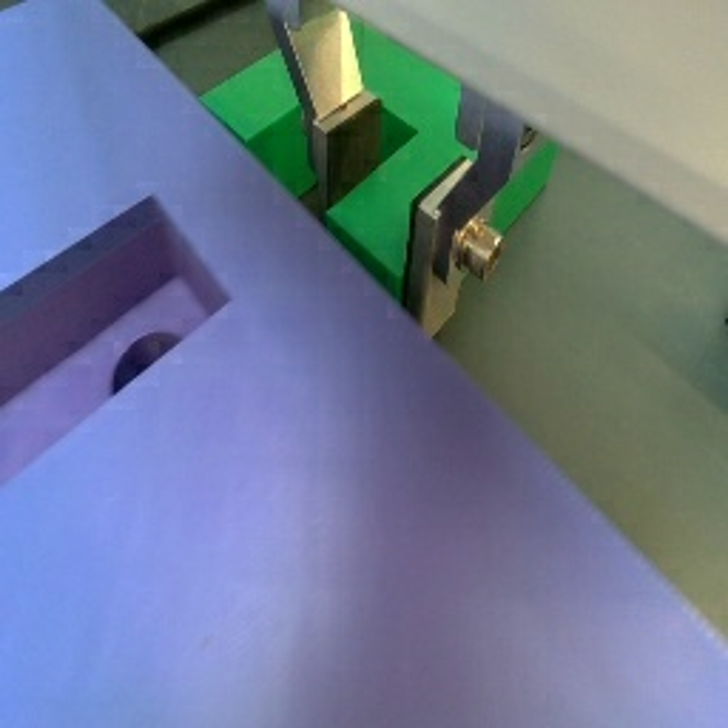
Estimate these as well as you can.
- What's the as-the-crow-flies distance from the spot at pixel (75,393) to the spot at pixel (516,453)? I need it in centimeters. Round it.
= 10
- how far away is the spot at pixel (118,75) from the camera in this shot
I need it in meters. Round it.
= 0.13
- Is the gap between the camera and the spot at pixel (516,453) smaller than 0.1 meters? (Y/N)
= Y
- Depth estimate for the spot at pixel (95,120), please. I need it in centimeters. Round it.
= 12
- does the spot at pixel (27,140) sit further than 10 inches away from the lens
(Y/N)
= N
